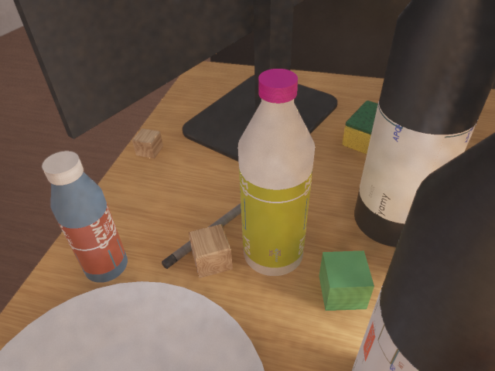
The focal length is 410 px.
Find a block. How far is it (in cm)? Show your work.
Position in the image: (346, 280)
Endpoints: (345, 251), (347, 309)
Apparent size = √((347 − 345)² + (309 − 251)²) = 58 px
Actual size ≈ 5.6 cm
Distance from the camera = focal length × actual size / apparent size = 410 × 5.6 / 58 = 39.6 cm
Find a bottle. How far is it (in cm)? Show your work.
Position in the image: (275, 178)
Endpoints: (239, 172), (312, 172)
Apparent size = 312 − 239 = 73 px
Actual size ≈ 6.3 cm
Distance from the camera = focal length × actual size / apparent size = 410 × 6.3 / 73 = 35.4 cm
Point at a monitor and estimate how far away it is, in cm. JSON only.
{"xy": [155, 49], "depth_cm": 40.5}
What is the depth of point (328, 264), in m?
0.39
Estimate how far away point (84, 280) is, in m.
0.43
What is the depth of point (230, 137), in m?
0.60
